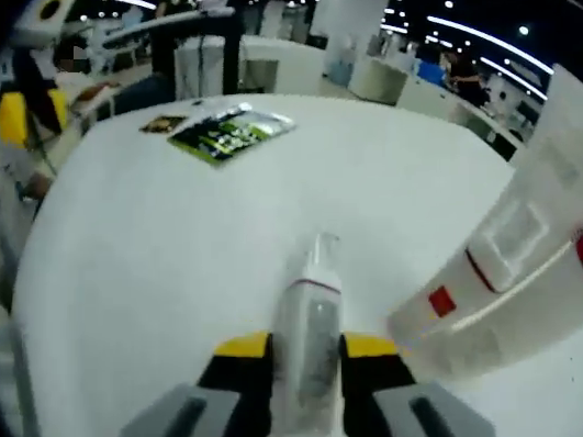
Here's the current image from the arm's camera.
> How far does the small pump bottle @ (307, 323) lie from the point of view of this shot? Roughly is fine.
Around 10 centimeters
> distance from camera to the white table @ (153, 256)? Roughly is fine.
Around 15 centimeters
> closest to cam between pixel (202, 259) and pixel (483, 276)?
Pixel (483, 276)
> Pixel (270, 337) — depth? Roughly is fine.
Around 10 centimeters
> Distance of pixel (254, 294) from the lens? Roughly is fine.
Around 14 centimeters
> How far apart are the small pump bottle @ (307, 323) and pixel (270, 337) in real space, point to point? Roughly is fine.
Around 2 centimeters
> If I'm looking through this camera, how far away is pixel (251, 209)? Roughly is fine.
Around 19 centimeters
